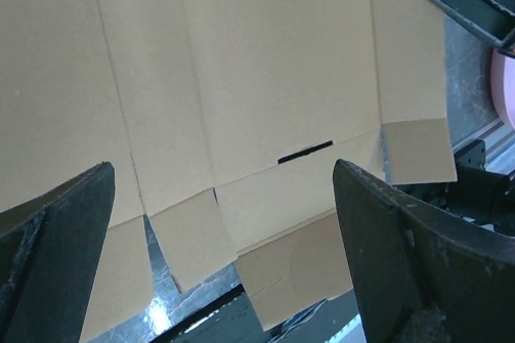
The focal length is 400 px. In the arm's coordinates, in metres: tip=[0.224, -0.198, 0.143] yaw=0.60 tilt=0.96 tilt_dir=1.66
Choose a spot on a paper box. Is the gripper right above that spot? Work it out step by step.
Paper box: pixel (219, 34)
Spot straight below the gripper: (106, 132)
Error right in the image: about 0.083 m
Error up in the image: about 0.067 m
Image right, in the arm's axes = (cos(yaw), sin(yaw)) = (cos(0.60), sin(0.60)) = (0.825, 0.565)
Image up, in the arm's axes = (-sin(yaw), cos(yaw)) = (-0.565, 0.825)
Move = error right * image right + error up * image up = 0.083 * (0.825, 0.565) + 0.067 * (-0.565, 0.825) = (0.031, 0.102) m
New position = tip + move = (0.224, -0.198) + (0.031, 0.102) = (0.255, -0.096) m
Distance to move = sqrt(0.031^2 + 0.102^2) = 0.107 m
Lined up (within 0.02 m)? 0.107 >= 0.02, so no
